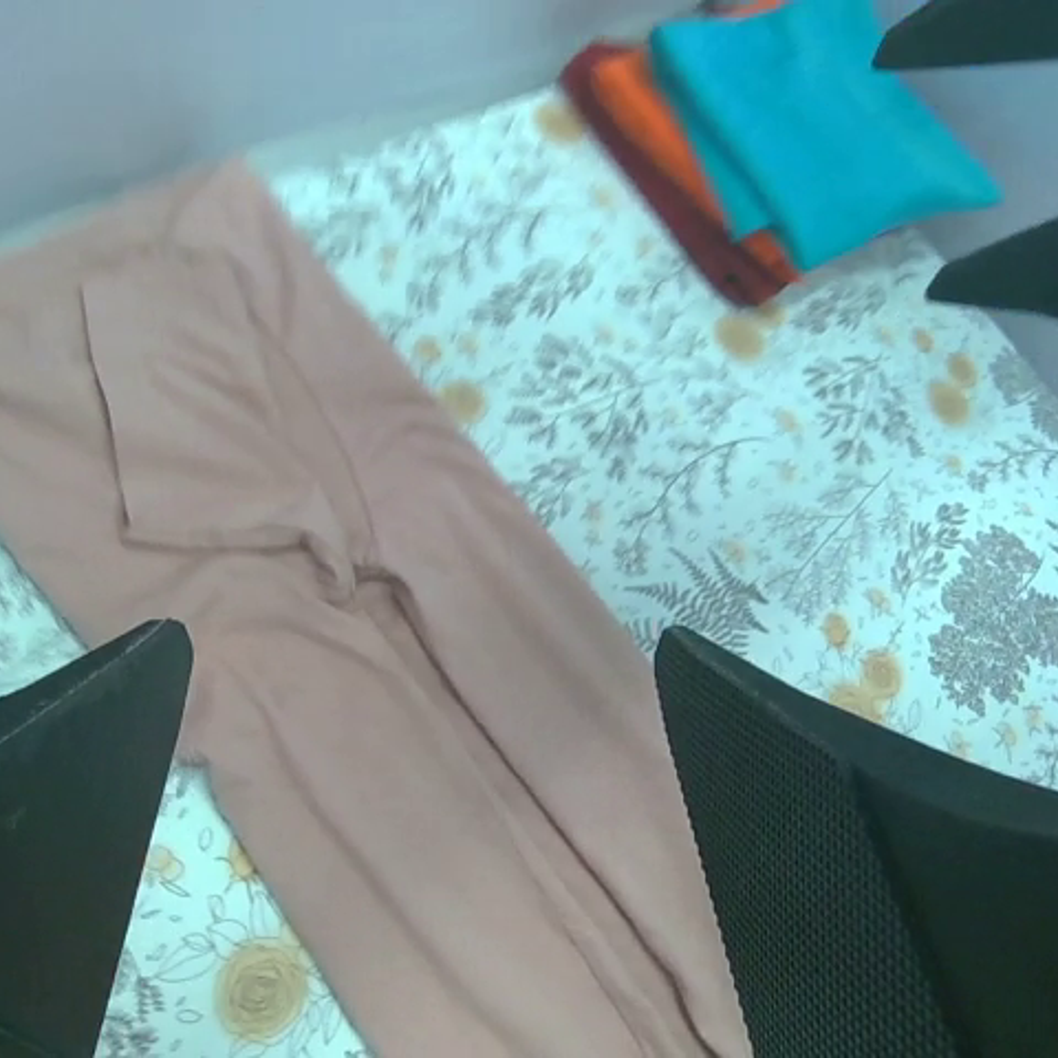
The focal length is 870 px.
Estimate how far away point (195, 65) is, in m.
0.439
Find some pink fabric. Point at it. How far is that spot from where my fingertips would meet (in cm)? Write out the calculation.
Where the fingertips would meet: at (415, 641), depth ≈ 14.9 cm
Pink fabric: at (159, 397), depth ≈ 44.8 cm
Forward = object depth - fingertip depth = 44.8 - 14.9 = 29.9 cm
Right of the fingertips ≈ -13.6 cm
Down from the fingertips ≈ -9.0 cm
Total distance = √(forward² + right² + down²) = √(29.9² + (-13.6)² + (-9.0)²) = 34.1 cm
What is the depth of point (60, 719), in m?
0.101
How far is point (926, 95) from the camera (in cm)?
67.8
